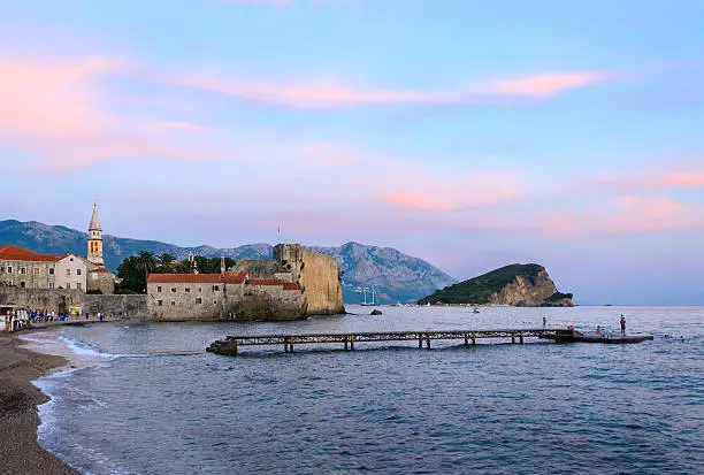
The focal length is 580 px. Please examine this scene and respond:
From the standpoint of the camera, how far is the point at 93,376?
1613 inches

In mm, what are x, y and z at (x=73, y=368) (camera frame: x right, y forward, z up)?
(-21195, 43906, -9964)

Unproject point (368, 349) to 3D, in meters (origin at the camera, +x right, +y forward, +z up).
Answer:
(1.95, 67.69, -13.07)

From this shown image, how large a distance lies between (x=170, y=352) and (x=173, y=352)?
23cm

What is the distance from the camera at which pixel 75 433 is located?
24641 millimetres

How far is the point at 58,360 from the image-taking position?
4628cm

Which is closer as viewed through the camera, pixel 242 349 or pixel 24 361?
pixel 24 361

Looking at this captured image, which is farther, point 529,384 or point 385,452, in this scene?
point 529,384

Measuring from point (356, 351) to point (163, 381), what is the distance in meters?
28.4

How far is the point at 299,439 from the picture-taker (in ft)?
84.6

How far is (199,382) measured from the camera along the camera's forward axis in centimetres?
4094

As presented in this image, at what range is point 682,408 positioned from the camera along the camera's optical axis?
33.2m

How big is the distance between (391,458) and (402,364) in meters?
31.5

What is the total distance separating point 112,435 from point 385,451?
11.8 metres

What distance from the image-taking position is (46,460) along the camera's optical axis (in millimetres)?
19406

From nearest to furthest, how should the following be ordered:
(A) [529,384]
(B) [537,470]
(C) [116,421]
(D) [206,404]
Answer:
(B) [537,470], (C) [116,421], (D) [206,404], (A) [529,384]

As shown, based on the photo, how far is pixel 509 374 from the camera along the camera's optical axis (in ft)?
155

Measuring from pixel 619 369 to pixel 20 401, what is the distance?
45103 millimetres

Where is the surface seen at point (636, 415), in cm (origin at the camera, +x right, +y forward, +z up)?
(1540, 3125, -964)

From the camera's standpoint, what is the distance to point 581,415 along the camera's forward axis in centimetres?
3117

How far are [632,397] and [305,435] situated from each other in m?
22.5

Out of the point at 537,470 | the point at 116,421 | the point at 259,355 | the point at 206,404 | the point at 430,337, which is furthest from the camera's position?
the point at 430,337

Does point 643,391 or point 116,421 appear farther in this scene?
point 643,391
